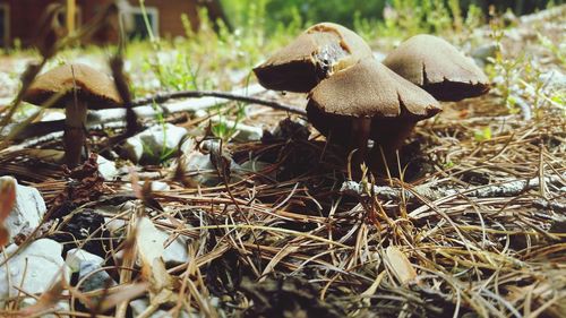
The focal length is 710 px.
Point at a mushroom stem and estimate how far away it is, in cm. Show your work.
Position in the image: (74, 131)
Endpoints: (71, 166), (76, 101)
Size in pixels = √((76 − 71)² + (166 − 101)²) = 65 px
Real size ≈ 3.1 cm
Distance from the camera = focal length × real size ÷ size in pixels = 710 × 3.1 ÷ 65 = 33.9 cm
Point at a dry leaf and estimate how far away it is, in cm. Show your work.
Position in the image: (122, 295)
Endpoints: (100, 306), (148, 283)
Size in pixels = √((148 − 100)² + (306 − 283)²) = 53 px
Real size ≈ 1.7 cm
Distance from the camera = focal length × real size ÷ size in pixels = 710 × 1.7 ÷ 53 = 22.8 cm
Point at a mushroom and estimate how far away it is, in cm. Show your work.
Position in the image: (369, 109)
Endpoints: (307, 104), (439, 111)
Size in pixels = √((439 − 307)² + (111 − 104)²) = 132 px
Real size ≈ 5.7 cm
Distance from the camera = focal length × real size ÷ size in pixels = 710 × 5.7 ÷ 132 = 30.7 cm
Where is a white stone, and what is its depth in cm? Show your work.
Position in the image: (154, 142)
Endpoints: (126, 153), (186, 129)
Size in pixels = √((186 − 126)² + (153 − 129)²) = 65 px
Real size ≈ 3.3 cm
Distance from the camera = focal length × real size ÷ size in pixels = 710 × 3.3 ÷ 65 = 36.0 cm
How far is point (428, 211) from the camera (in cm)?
30.1
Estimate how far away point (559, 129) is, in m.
0.369
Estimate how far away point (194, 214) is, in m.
0.304
